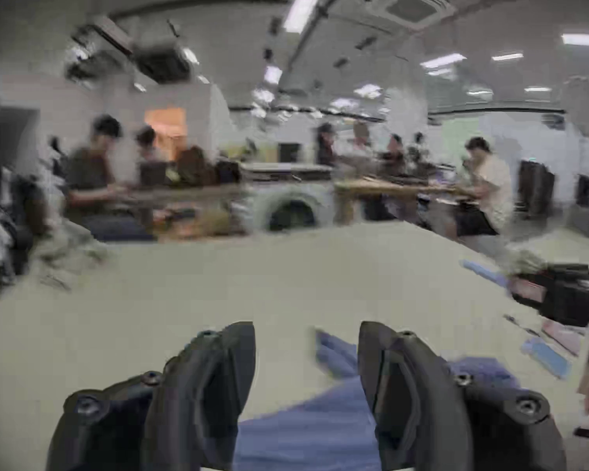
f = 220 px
need distance the surface at column 438, row 210 to the surface at column 249, row 283
Round it. Answer in a sentence.

The 3D distance between the surface at column 438, row 210 and the surface at column 249, row 283 comes to 2.75 metres.

Given the surface at column 350, row 349 and the surface at column 438, row 210, return the one closer to the camera. Answer in a sentence.

Between the surface at column 350, row 349 and the surface at column 438, row 210, the one that comes first in depth is the surface at column 350, row 349.

Tell me the distance from the viewpoint to the surface at column 146, row 120. Round it. Answer in a sentence.

The camera sees the surface at column 146, row 120 at a depth of 4.66 metres.

Please identify which of the surface at column 409, row 312 and the surface at column 249, row 283 is nearest the camera. Answer in a sentence.

Weighing the surface at column 409, row 312 against the surface at column 249, row 283 for camera distance, the nearer is the surface at column 409, row 312.

Is distance camera to the surface at column 302, row 374 smaller than 0.5 metres?

yes

Tell me the distance between the camera and the surface at column 442, row 304. Round it. Answer in a sentence.

The surface at column 442, row 304 has a depth from the camera of 0.50 metres.

Give the 3D distance separating the surface at column 442, row 304 and the surface at column 302, row 374. Round it. Answer in a sentence.

The distance from the surface at column 442, row 304 to the surface at column 302, row 374 is 0.42 metres.

